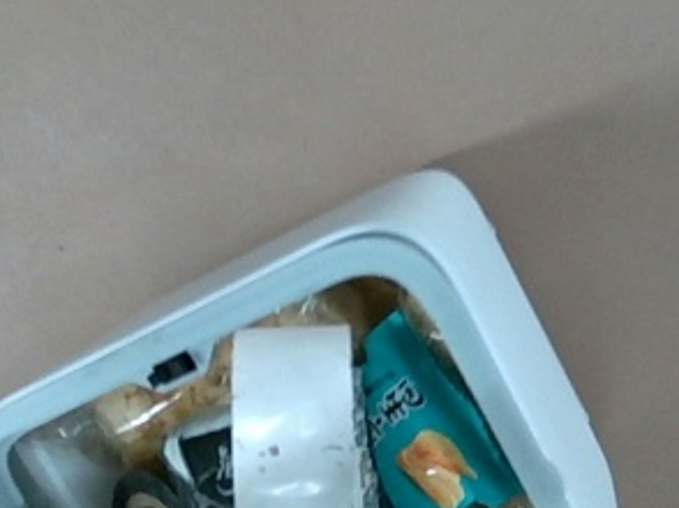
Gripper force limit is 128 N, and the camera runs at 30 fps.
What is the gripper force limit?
128 N

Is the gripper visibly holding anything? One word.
No

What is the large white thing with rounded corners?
It is an open plastic bin or container with packaging inside.

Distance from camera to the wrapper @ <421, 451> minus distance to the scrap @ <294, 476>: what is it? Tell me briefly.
92 mm more distance.

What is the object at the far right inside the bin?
It is a teal snack packet with dark lettering and a tan food picture.

